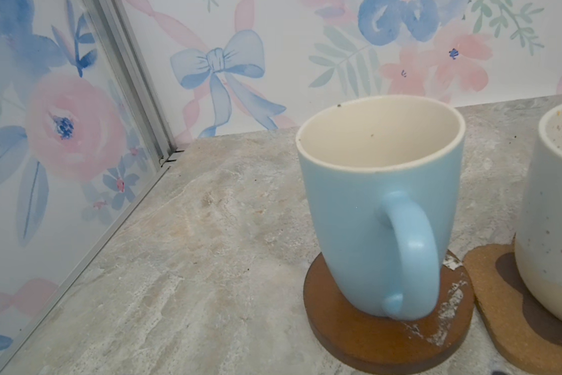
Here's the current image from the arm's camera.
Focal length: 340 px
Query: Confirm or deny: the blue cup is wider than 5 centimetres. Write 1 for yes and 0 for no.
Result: 1
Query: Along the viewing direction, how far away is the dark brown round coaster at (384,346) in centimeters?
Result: 19.2 centimetres
